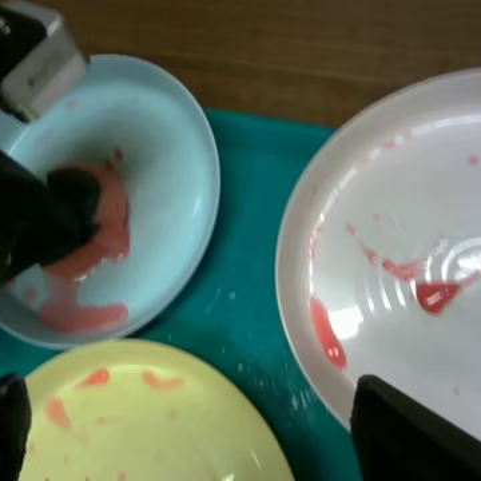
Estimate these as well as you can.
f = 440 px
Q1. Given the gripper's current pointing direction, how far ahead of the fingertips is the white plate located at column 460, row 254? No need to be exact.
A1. 4 in

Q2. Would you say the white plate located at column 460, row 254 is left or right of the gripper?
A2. right

